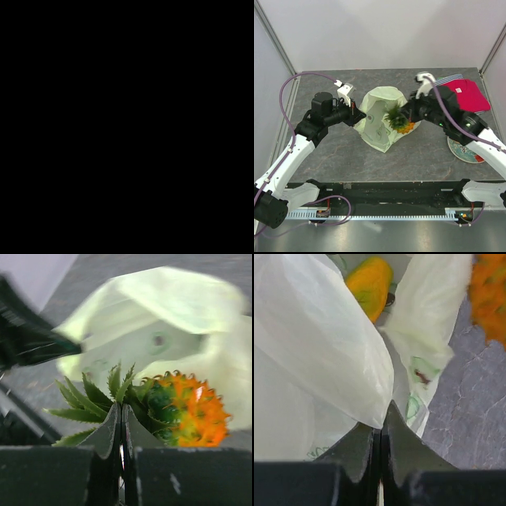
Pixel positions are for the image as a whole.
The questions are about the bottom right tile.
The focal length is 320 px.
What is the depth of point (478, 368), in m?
0.47
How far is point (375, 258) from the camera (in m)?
0.38
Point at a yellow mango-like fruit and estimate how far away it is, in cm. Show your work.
Pixel: (371, 284)
Opposite edges: (360, 264), (386, 302)
Size in the image = sqrt((386 - 360)^2 + (302 - 264)^2) = 46 px
Actual size: about 5.4 cm
Distance from the camera = focal length * actual size / size in the image = 320 * 5.4 / 46 = 37.6 cm
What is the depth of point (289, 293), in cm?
12.1
